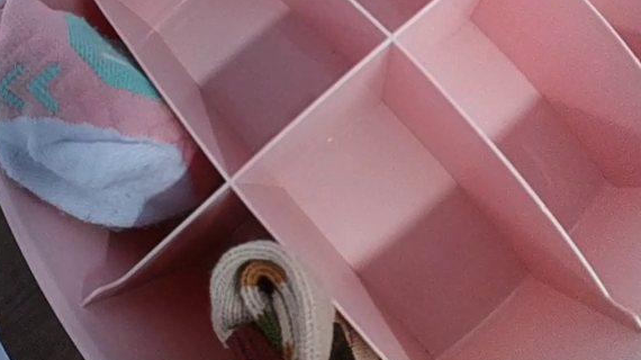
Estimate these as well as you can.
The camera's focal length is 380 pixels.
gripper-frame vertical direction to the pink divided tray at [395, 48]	up
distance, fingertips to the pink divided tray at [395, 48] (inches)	3.3
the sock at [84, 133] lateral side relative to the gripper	left
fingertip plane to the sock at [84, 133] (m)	0.027
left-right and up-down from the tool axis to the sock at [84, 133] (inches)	left 2.4, up 1.9
